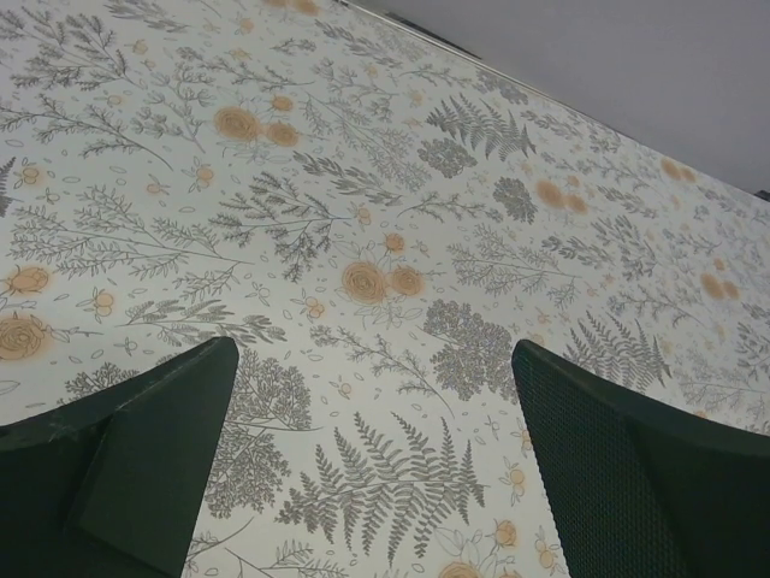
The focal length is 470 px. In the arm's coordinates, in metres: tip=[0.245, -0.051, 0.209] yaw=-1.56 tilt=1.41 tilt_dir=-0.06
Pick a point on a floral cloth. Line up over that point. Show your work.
Floral cloth: pixel (284, 177)
Spot straight below the gripper: (250, 457)
Gap right in the picture ≈ -0.004 m
Gap up in the picture ≈ 0.233 m
Picture right, in the arm's axes = (cos(yaw), sin(yaw)) = (cos(-1.56), sin(-1.56)) = (0.011, -1.000)
Picture up, in the arm's axes = (-sin(yaw), cos(yaw)) = (1.000, 0.011)
Move = gap right × picture right + gap up × picture up = -0.004 × (0.011, -1.000) + 0.233 × (1.000, 0.011) = (0.233, 0.007) m
Target = tip + move = (0.245, -0.051) + (0.233, 0.007) = (0.478, -0.044) m
Length of the move = √(0.233² + 0.007²) = 0.233 m
Lined up before the move (within 0.02 m)? 0.233 ≥ 0.02, so no
